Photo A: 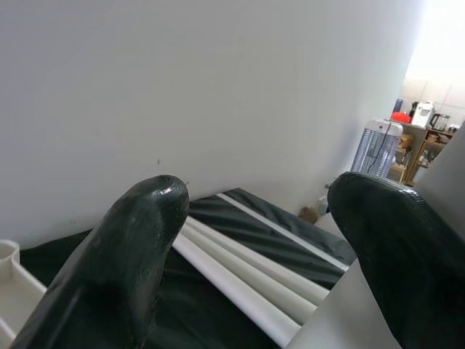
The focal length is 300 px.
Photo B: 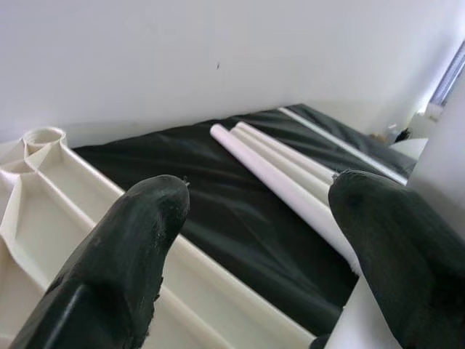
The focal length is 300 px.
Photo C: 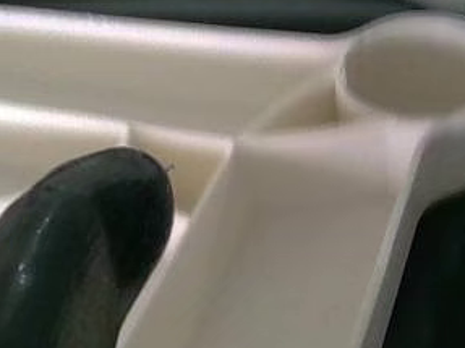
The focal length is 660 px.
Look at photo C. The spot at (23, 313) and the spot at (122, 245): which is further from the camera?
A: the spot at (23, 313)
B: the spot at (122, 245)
B
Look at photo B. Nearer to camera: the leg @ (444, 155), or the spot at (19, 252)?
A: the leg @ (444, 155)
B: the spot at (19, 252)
A
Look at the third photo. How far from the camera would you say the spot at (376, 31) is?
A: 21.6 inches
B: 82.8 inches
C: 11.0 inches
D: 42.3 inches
C
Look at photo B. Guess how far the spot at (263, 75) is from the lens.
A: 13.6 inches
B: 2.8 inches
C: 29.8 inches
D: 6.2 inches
C
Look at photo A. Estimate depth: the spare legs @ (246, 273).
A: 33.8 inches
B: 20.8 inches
B
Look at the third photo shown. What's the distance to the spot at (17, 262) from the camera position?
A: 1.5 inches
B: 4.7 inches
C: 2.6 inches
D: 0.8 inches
C
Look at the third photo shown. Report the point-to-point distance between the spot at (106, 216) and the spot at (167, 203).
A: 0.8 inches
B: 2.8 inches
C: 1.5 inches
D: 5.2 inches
A
